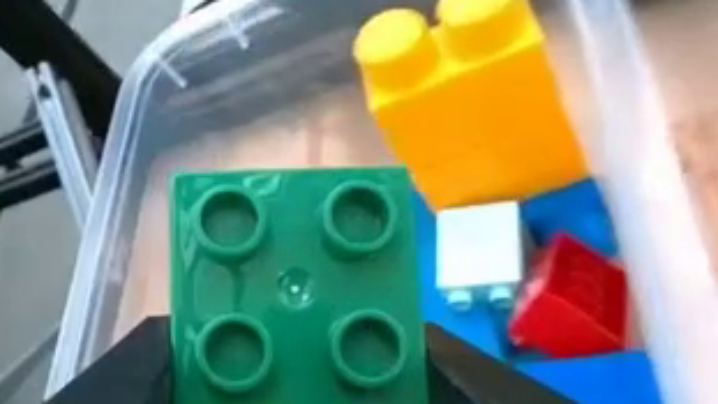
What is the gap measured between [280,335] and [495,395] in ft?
0.083

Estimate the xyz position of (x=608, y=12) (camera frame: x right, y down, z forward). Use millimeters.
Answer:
(65, -50, 215)

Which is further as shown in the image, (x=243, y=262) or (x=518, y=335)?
(x=518, y=335)

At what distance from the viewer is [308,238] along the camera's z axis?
0.305 ft

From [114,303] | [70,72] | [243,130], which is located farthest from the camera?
[243,130]

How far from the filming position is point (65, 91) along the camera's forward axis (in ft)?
1.539

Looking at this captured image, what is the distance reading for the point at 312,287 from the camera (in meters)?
0.092

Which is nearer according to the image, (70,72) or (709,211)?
(709,211)

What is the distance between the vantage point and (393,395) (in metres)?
0.092

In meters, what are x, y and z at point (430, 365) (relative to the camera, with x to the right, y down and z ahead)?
(0.008, 0.020, 0.094)

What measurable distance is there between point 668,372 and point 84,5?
2.876 metres

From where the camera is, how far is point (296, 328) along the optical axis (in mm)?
91

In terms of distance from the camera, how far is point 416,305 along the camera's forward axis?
0.308ft

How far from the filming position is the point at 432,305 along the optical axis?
1.036 ft

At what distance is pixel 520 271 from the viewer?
11.80 inches

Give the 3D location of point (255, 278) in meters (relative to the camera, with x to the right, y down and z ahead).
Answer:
(-0.013, 0.009, 0.091)

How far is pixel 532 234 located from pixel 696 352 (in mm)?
169

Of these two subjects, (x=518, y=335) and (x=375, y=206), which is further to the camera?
(x=518, y=335)

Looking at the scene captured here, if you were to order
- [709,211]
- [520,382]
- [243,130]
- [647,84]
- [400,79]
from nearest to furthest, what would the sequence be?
1. [520,382]
2. [647,84]
3. [400,79]
4. [709,211]
5. [243,130]

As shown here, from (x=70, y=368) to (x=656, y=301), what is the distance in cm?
17.0

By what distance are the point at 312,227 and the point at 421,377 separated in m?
0.023

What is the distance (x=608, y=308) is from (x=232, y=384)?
21.0cm

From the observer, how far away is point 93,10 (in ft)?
8.679
